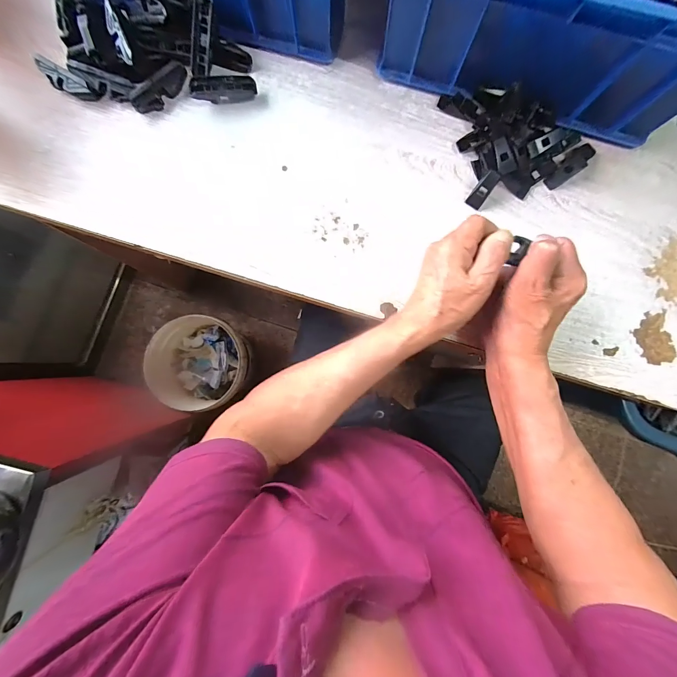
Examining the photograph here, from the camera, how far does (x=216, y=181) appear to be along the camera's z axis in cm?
37.4

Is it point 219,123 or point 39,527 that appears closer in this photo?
point 219,123

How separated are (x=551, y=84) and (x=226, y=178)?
1.228 feet

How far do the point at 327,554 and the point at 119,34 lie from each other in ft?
1.73

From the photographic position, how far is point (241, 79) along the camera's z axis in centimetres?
35.9

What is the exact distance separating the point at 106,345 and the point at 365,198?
3.593 ft

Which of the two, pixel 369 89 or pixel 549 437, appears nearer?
pixel 549 437

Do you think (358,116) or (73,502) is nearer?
(358,116)

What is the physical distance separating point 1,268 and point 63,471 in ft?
3.00

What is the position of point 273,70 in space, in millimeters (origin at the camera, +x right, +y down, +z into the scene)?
(-78, -323, 377)

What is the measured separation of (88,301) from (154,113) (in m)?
1.25

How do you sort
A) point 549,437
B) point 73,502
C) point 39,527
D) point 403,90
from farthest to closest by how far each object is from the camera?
point 73,502
point 39,527
point 403,90
point 549,437

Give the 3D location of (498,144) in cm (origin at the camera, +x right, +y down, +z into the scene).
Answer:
(18.3, -22.1, 35.7)

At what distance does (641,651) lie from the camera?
0.21 m

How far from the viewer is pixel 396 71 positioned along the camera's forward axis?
360 mm

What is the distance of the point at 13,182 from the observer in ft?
1.16

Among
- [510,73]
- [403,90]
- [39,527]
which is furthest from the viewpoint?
[39,527]

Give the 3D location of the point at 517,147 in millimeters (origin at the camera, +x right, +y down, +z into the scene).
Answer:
(202, -216, 353)

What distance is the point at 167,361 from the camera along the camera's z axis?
96.0 cm

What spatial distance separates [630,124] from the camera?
0.35 m

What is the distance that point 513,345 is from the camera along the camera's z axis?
0.29 metres

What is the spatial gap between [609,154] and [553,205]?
9.7 cm

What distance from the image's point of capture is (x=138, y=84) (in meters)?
0.35
